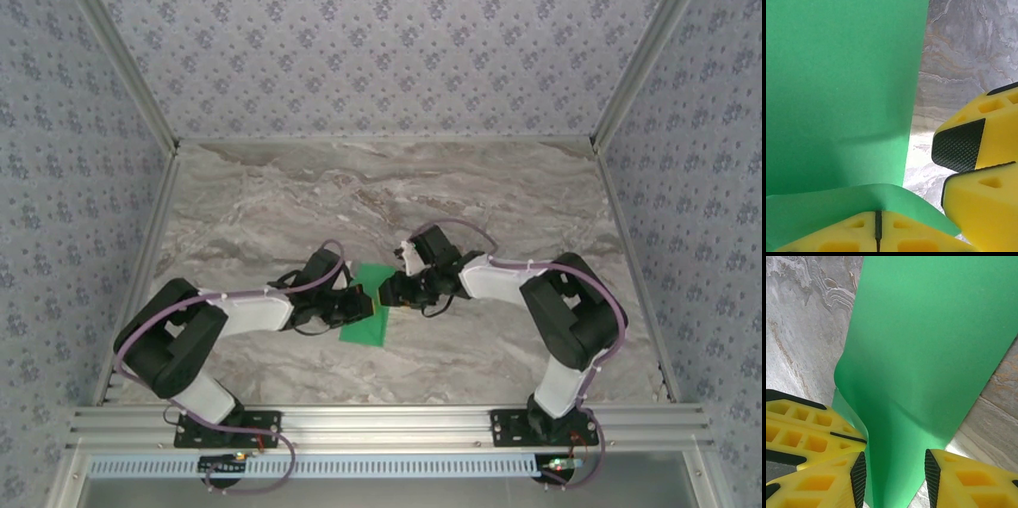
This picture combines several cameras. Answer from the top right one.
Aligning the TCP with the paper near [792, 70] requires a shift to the left.
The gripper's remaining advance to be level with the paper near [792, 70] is 11 mm.
